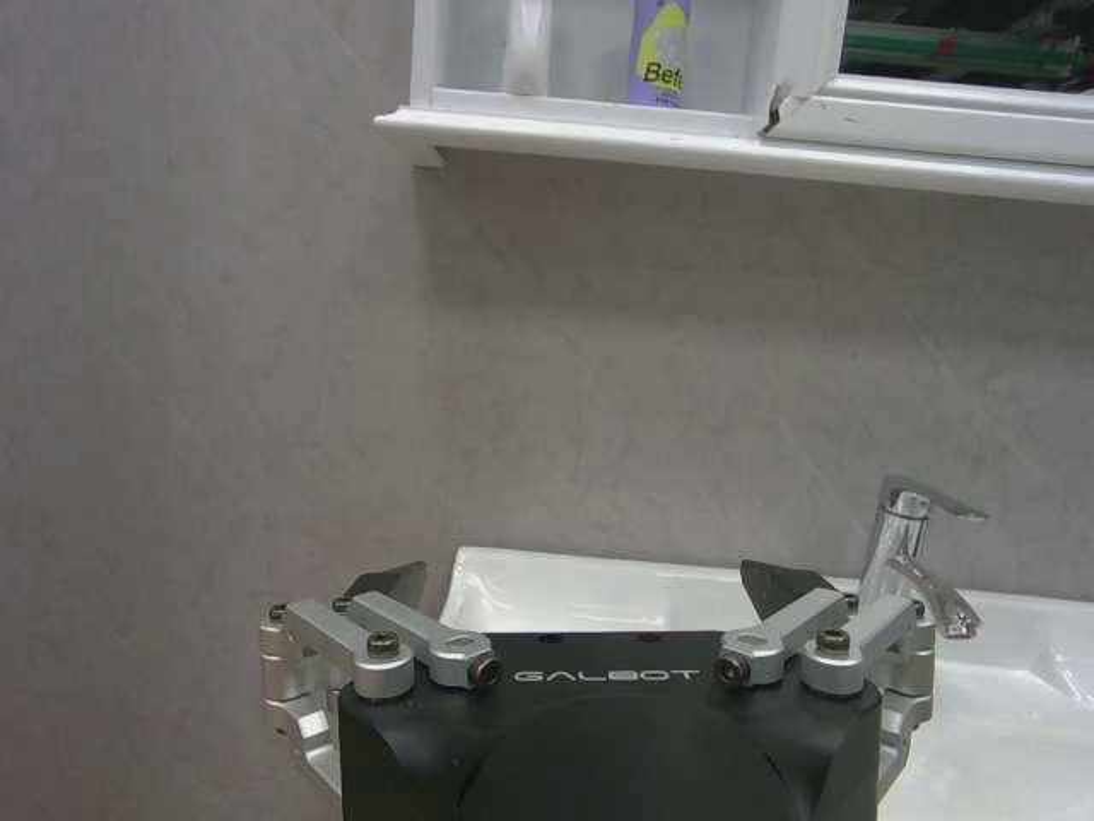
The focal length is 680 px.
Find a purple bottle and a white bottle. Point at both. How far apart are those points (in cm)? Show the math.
Purple bottle: pixel (658, 43), depth ≈ 52.3 cm
White bottle: pixel (525, 76), depth ≈ 51.7 cm
Difference in the image plane ≈ 10.8 cm
Depth difference = 52.3 - 51.7 = 0.6 cm
Distance = sqrt(difference in the image plane^2 + depth difference^2) = sqrt(10.8^2 + 0.6^2) = 10.8 cm
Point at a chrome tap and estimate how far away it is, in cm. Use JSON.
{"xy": [898, 539], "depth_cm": 57.4}
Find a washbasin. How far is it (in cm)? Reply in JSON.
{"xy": [1004, 751], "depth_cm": 56.1}
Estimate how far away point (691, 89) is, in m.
0.61
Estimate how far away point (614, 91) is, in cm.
61.1
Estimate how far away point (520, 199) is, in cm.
62.4
